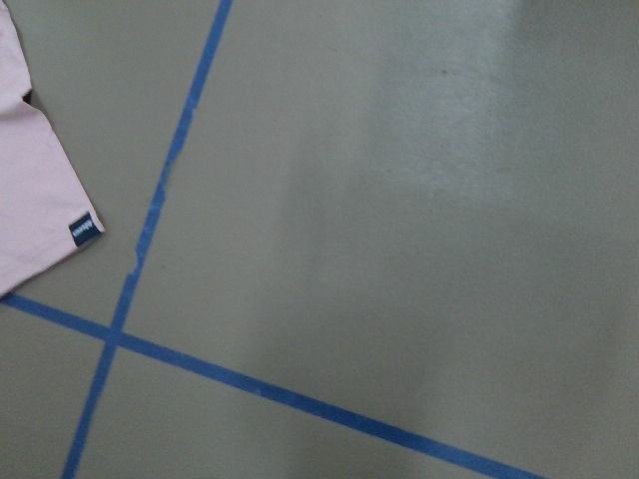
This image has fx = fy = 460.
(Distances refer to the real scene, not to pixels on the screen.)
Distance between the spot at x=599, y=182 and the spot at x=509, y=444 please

Around 16.9 cm.

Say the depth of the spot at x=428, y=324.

Around 28.7 cm.

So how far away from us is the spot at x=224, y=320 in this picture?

Around 30.8 cm.

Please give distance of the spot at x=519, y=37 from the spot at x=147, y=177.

Around 27.2 cm.

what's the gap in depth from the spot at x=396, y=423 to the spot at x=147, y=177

Around 4.7 cm.

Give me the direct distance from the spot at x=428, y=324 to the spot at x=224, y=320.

Around 13.3 cm.

